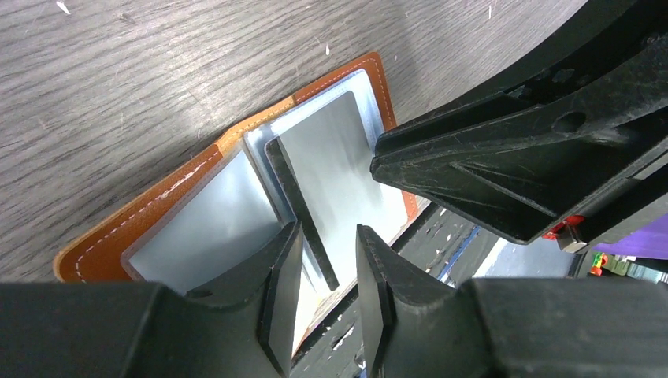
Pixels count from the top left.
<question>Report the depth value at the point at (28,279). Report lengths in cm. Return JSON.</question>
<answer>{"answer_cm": 9.9}</answer>
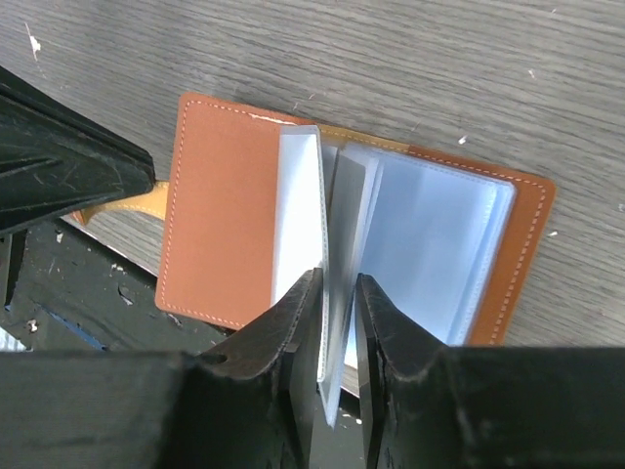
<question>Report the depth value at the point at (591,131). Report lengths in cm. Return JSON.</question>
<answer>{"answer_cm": 14.1}</answer>
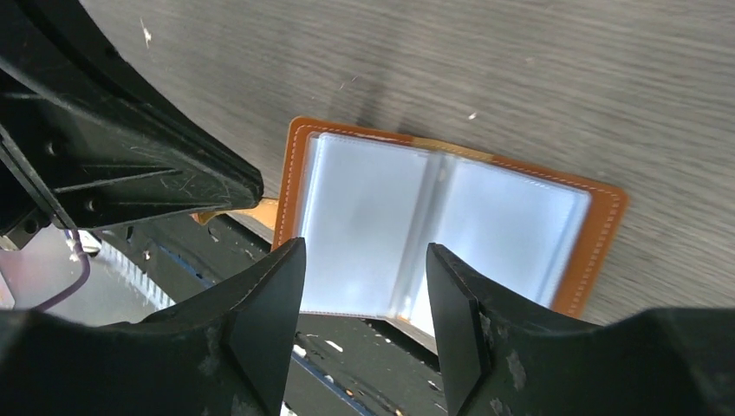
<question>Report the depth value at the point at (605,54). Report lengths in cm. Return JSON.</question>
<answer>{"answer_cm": 14.8}</answer>
